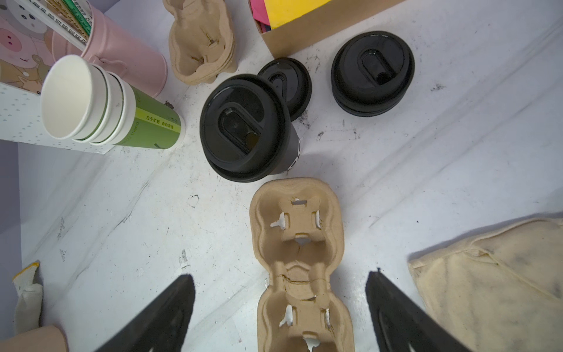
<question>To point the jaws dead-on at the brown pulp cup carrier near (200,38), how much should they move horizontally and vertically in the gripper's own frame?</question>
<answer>Shift 4.6 inches left and 4.8 inches up.</answer>
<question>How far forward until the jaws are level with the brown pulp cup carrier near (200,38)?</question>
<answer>I'd say 12.0 inches.</answer>
